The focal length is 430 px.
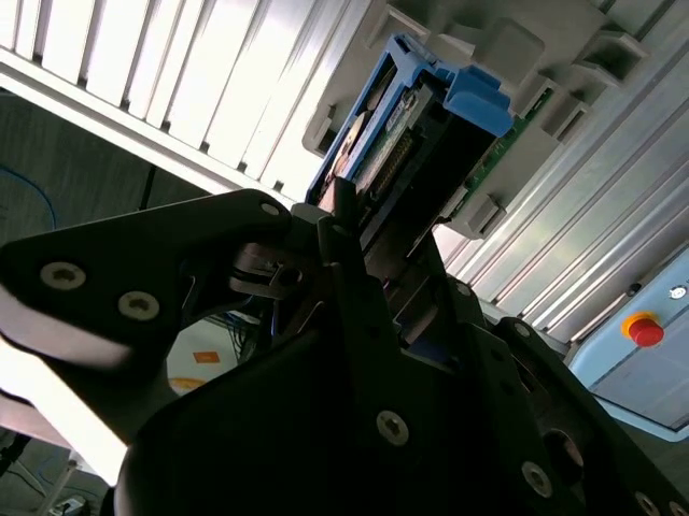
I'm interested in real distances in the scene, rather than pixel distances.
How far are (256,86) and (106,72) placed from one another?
136 mm

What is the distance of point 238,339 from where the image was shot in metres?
1.446

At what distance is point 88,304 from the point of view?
6.7cm

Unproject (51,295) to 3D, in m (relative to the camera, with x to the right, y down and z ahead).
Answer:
(-0.045, 0.006, 0.065)

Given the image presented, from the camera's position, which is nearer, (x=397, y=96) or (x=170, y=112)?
(x=397, y=96)

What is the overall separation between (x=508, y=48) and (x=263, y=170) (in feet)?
0.849

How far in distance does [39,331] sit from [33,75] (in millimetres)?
432

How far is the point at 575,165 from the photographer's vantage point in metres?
0.403

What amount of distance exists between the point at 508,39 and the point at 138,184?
1.318m

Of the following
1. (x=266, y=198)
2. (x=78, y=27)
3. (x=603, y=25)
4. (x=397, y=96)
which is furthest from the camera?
(x=78, y=27)

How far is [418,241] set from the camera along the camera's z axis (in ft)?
0.440

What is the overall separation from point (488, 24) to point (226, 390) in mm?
369

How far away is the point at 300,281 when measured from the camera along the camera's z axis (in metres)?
0.114

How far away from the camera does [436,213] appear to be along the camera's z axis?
0.430 feet

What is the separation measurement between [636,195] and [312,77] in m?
0.333

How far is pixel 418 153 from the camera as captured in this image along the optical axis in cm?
12.7

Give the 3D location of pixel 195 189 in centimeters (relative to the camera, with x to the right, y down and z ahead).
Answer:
(-45.7, -20.4, 131.5)

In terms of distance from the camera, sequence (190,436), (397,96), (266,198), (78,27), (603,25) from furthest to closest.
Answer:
1. (78,27)
2. (603,25)
3. (397,96)
4. (266,198)
5. (190,436)

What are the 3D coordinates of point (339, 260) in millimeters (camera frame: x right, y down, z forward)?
(-1, 1, 103)

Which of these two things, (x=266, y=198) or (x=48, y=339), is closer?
(x=48, y=339)

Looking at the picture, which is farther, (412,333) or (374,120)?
(374,120)

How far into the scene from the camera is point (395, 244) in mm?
135

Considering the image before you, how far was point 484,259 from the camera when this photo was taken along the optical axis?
0.462 metres
